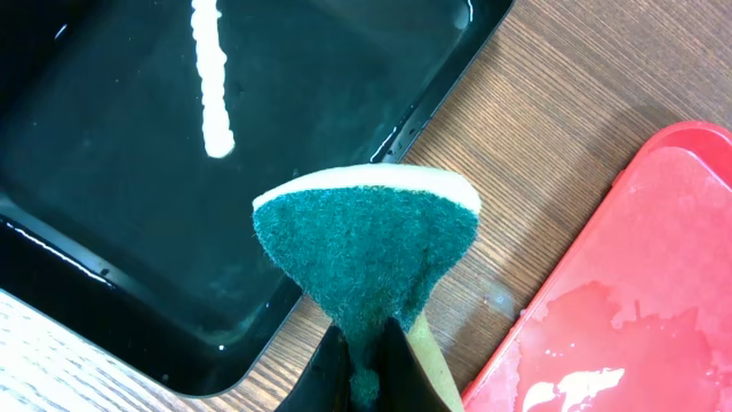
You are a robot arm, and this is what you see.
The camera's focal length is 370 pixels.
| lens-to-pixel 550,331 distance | 24.0 centimeters |
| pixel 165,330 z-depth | 20.1 centimeters |
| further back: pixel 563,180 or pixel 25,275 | pixel 563,180 |
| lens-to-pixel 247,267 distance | 21.0 centimeters |
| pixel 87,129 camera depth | 19.5 centimeters |
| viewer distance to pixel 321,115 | 21.2 centimeters |
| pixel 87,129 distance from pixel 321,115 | 12.4 centimeters |
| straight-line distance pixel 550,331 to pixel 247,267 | 19.5 centimeters |
